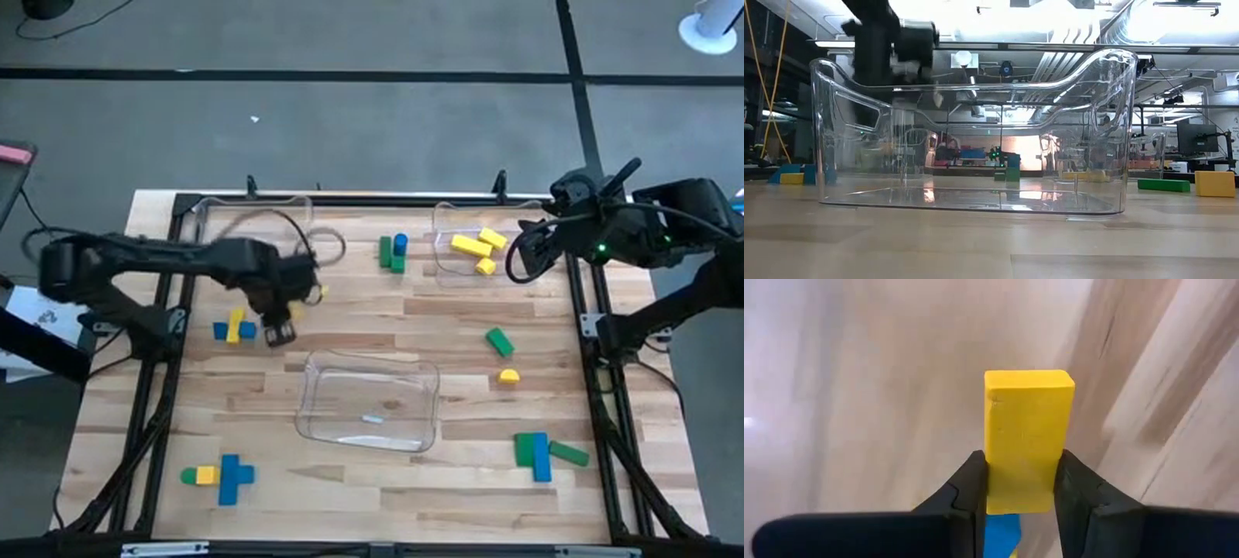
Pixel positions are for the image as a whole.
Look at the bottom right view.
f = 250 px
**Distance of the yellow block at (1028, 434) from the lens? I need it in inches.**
Around 3.3in

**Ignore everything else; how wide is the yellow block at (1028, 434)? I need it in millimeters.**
Around 27mm

